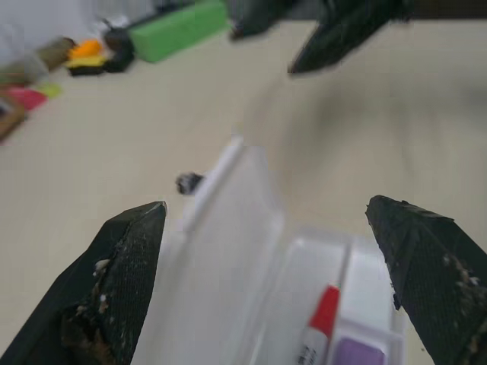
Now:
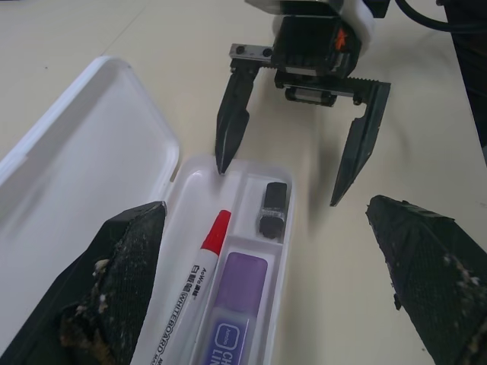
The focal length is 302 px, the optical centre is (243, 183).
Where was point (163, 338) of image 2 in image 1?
out of view
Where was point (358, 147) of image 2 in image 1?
moved
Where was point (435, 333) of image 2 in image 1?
on the gripper
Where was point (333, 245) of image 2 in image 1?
hidden
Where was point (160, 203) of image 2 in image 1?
on the gripper
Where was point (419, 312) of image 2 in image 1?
on the gripper
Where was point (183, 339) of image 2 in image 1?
out of view
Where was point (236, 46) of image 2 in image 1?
moved
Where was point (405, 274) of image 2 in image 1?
on the gripper
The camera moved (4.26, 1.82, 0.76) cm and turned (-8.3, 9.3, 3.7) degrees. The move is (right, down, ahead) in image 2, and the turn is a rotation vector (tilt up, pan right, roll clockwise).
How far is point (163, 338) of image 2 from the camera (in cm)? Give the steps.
Match in image 1: out of view, so can't triangulate
Depth ~ 16.7 cm
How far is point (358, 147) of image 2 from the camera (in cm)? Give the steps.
Match in image 1: it moved, so can't triangulate
Depth ~ 16.9 cm
